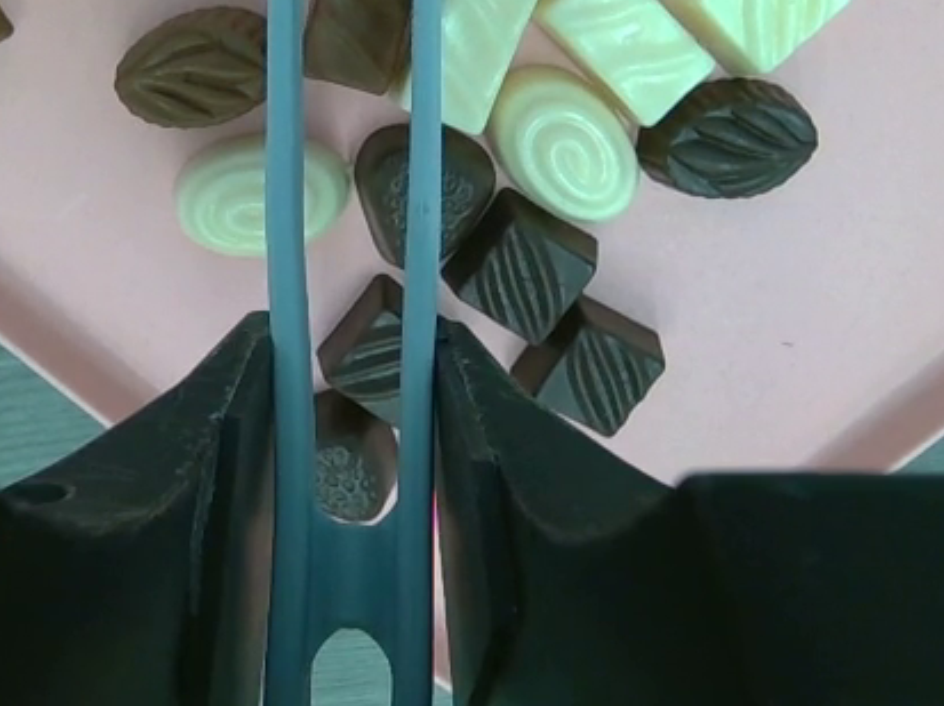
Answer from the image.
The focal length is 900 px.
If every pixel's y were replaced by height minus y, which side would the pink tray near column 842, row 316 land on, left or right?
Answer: right
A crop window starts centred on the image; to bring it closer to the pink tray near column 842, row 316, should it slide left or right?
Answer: right
